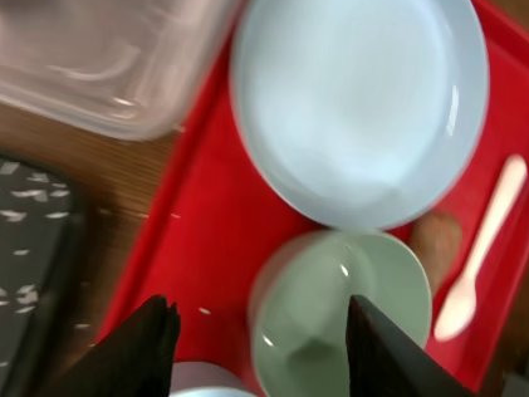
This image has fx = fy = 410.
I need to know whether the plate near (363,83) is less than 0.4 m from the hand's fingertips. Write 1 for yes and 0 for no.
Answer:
1
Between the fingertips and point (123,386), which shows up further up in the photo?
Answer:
the fingertips
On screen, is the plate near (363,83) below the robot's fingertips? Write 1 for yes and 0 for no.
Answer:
0
